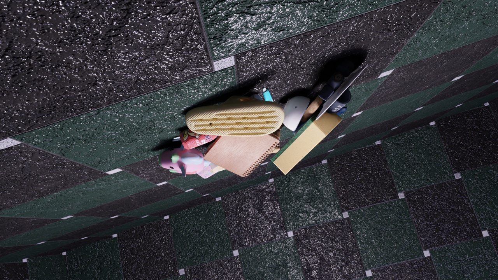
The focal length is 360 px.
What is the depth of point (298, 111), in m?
1.09
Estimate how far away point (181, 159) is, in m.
1.15
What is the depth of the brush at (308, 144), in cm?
126.6
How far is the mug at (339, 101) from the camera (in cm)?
117.7
